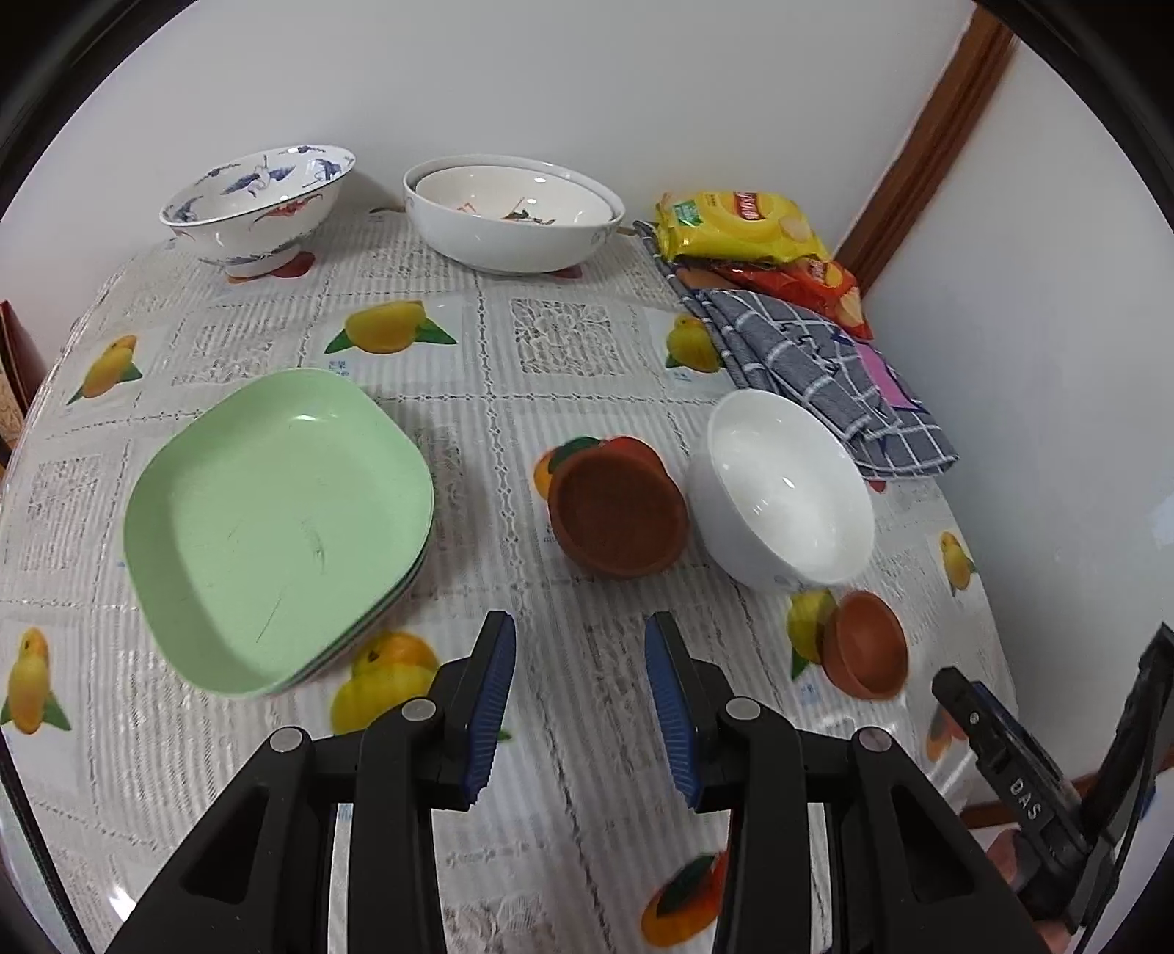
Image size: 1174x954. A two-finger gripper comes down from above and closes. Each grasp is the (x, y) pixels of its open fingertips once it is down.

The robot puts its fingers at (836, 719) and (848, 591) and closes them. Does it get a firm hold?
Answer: Yes

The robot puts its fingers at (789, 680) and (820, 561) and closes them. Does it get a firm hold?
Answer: No

